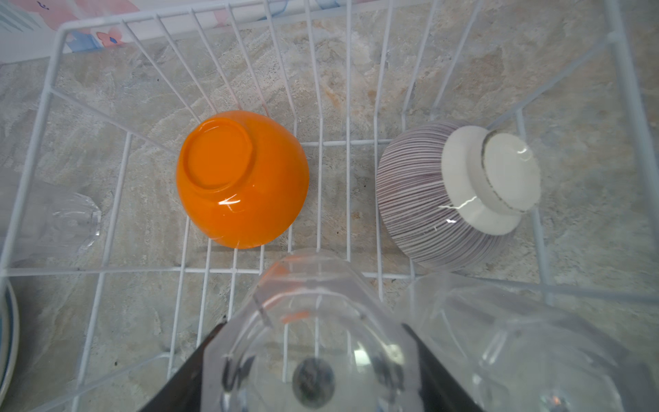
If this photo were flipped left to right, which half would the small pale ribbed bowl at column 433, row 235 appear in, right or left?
left
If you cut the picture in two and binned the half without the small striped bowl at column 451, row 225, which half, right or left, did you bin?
left
